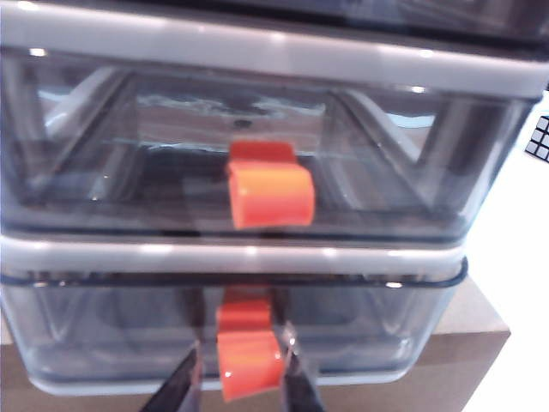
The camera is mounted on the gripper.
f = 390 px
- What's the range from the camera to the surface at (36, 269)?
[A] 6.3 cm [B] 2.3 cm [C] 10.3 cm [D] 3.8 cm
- [C] 10.3 cm
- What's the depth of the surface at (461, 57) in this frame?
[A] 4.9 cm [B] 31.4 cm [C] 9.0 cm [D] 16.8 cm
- [C] 9.0 cm
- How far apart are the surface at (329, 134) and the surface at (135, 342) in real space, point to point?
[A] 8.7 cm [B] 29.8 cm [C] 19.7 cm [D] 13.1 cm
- [A] 8.7 cm
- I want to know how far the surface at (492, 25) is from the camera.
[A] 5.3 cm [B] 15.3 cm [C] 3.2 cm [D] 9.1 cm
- [D] 9.1 cm
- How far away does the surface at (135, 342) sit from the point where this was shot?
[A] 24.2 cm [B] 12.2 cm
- [B] 12.2 cm
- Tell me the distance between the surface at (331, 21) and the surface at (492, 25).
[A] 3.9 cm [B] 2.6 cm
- [A] 3.9 cm
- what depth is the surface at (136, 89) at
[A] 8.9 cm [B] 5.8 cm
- [A] 8.9 cm
